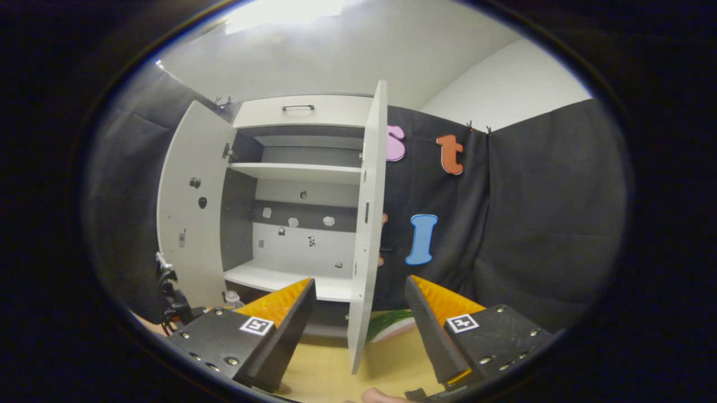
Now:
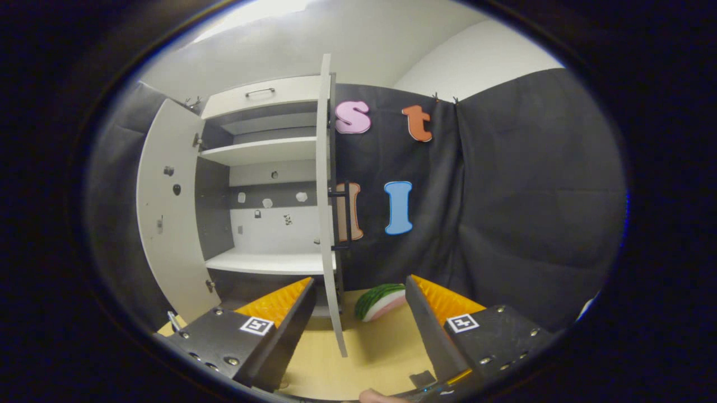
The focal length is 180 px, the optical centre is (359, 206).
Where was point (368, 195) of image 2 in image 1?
[394, 225]
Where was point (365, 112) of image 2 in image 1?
[400, 138]
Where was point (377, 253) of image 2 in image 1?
[394, 281]
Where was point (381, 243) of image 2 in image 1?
[399, 272]
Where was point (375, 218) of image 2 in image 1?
[398, 248]
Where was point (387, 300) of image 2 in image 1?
[398, 326]
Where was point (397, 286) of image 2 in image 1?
[408, 313]
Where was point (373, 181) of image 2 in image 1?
[401, 211]
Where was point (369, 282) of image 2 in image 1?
[383, 307]
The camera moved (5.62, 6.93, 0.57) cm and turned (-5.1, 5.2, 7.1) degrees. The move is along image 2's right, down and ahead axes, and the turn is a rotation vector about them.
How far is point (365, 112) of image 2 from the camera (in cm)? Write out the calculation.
Same point in image 1: (400, 138)
Lens distortion: too large to triangulate
Depth by eye: about 86.7 cm
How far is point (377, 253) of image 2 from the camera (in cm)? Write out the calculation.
Same point in image 1: (394, 281)
Lens distortion: too large to triangulate
Depth by eye: about 94.6 cm
